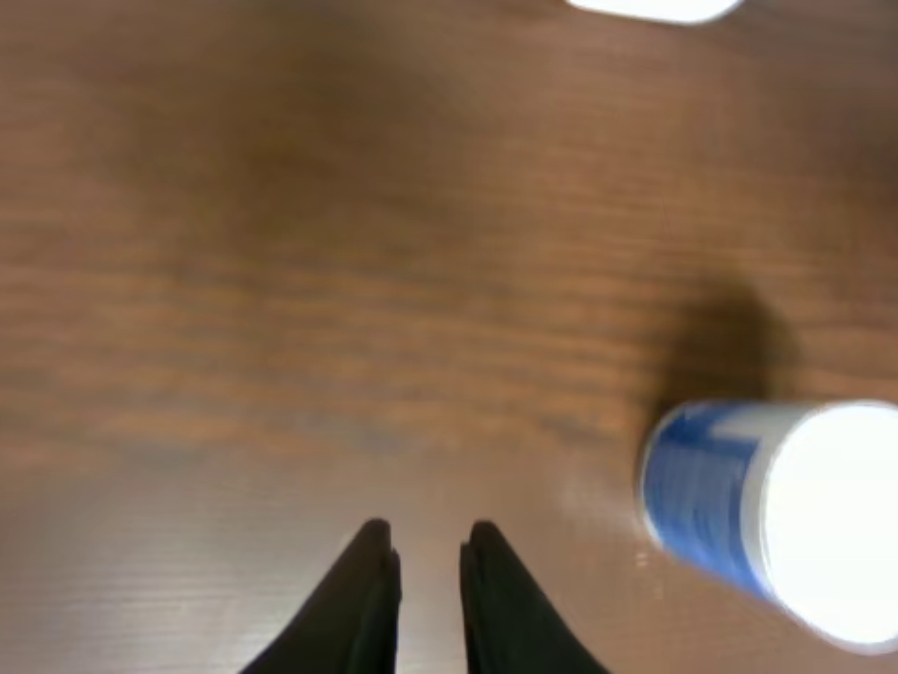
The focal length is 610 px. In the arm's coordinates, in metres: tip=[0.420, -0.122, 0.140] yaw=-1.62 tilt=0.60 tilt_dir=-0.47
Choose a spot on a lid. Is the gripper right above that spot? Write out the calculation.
Lid: at (859, 497)
Spot straight below the gripper: (319, 454)
Error right in the image ≈ 0.174 m
Error up in the image ≈ -0.009 m
Image right, in the arm's axes = (cos(yaw), sin(yaw)) = (cos(-1.62), sin(-1.62)) = (-0.049, -0.999)
Image up, in the arm's axes = (-sin(yaw), cos(yaw)) = (0.999, -0.049)
Move = error right × image right + error up × image up = 0.174 × (-0.049, -0.999) + (-0.009) × (0.999, -0.049) = (-0.018, -0.173) m
New position = tip + move = (0.420, -0.122) + (-0.018, -0.173) = (0.402, -0.295) m
Length of the move = √((-0.018)² + (-0.173)²) = 0.174 m
Lined up (within 0.02 m)? 0.174 ≥ 0.02, so no
